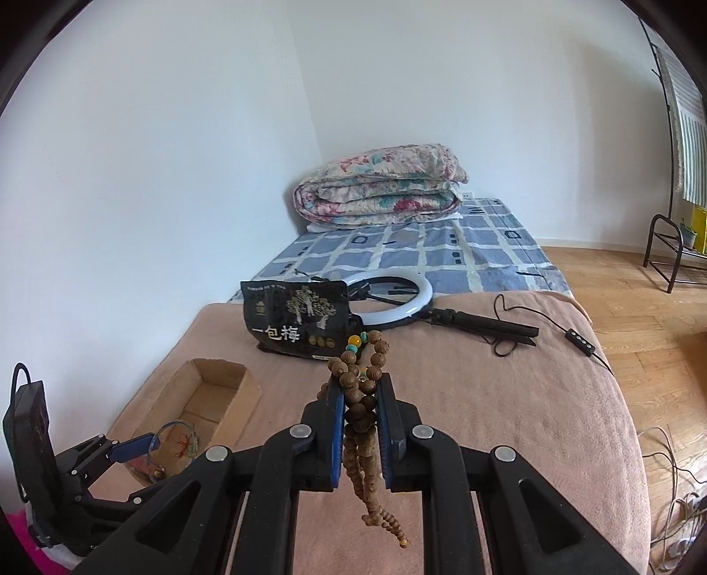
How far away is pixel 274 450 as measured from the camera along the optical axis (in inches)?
2.59

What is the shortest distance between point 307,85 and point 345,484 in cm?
180.4

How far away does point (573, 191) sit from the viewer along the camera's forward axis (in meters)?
1.13

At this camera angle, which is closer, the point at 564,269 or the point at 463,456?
the point at 463,456

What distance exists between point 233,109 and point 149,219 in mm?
564

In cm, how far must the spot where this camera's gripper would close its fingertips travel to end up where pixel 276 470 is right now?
7.4

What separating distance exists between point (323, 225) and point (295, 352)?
0.83 meters

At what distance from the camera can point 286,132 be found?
1.11 meters

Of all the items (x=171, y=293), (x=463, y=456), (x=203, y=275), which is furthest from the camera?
(x=203, y=275)

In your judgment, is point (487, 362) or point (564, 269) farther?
point (564, 269)

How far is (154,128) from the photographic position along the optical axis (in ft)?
1.54

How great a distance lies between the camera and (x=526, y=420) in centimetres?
29.8

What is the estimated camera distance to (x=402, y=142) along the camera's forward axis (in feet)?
4.29

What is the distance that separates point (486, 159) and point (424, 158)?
23.88 inches

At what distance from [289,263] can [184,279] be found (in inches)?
16.27

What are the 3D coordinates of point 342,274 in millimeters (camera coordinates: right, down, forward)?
(-38, -96, 783)

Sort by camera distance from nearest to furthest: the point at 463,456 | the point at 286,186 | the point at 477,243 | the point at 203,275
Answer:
the point at 463,456
the point at 203,275
the point at 477,243
the point at 286,186

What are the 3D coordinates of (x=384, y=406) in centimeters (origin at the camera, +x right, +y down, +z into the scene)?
(1.0, 3.5, 9.1)

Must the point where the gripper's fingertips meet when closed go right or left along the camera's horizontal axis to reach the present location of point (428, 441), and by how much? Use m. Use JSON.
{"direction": "right", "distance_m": 0.021}

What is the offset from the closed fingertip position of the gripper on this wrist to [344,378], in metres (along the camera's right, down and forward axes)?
(-0.006, -0.008, -0.022)

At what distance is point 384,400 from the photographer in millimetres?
95

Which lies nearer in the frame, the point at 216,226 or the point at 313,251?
the point at 216,226

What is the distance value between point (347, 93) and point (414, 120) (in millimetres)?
418

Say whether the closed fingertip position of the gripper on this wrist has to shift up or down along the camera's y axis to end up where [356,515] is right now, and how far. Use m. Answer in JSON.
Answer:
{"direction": "down", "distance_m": 0.207}

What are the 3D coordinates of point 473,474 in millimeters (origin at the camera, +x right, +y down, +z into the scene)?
(33, 47, 61)

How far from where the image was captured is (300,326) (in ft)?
1.58

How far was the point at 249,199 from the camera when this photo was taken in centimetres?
92.2
